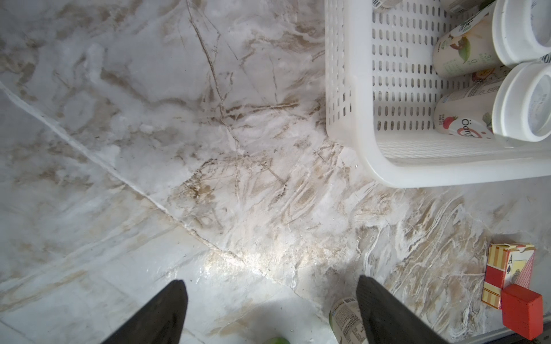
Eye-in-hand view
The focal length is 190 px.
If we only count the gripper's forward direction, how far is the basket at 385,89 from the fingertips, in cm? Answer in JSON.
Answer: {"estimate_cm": 18.3}
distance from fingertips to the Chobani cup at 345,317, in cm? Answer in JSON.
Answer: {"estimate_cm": 17.9}
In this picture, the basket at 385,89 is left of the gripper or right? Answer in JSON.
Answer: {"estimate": "right"}
